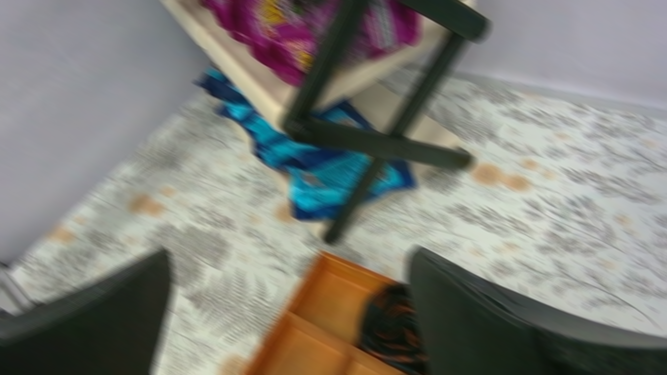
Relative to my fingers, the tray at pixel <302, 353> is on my right.
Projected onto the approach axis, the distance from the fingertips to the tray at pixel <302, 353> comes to nine centimetres.
